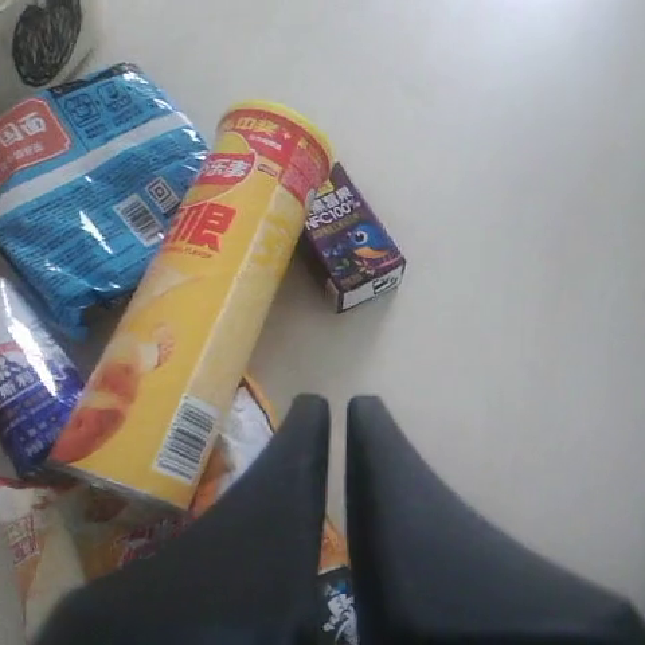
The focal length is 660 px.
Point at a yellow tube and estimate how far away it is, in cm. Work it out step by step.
Location: (198, 323)
Opposite edges: (117, 489), (303, 118)
Apparent size = √((303 − 117)² + (489 − 118)²) = 415 px
Physical size ≈ 20.8 cm
Distance = focal length × physical size / apparent size = 660 × 20.8 / 415 = 33.1 cm
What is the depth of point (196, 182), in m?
0.35
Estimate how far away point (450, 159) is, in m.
0.48
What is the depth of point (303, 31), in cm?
51.6
